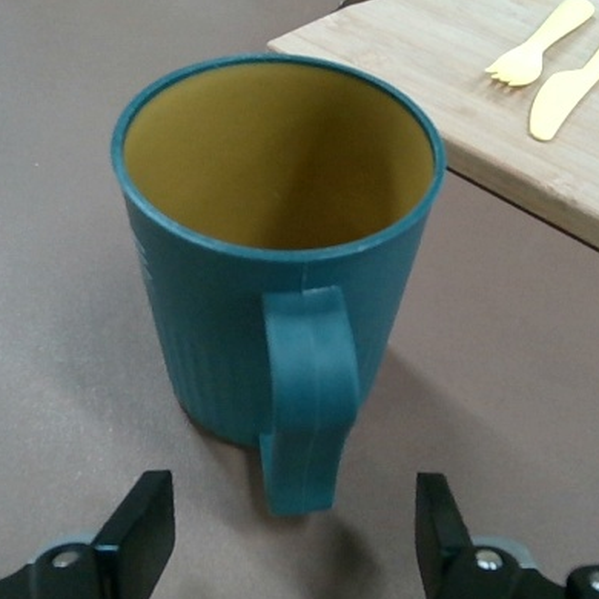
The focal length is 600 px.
To make 'the cup is ___ the camera than the handle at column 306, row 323' false, which would you put in the blank, closer to or farther from?
Closer to
Suppose a lens blur is added that grows stronger with distance from the camera. Which of the handle or the cup would be less blurred?
The handle
In pixel coordinates where y counts downward from the top row, which of the handle or the cup has the larger y value?
The handle
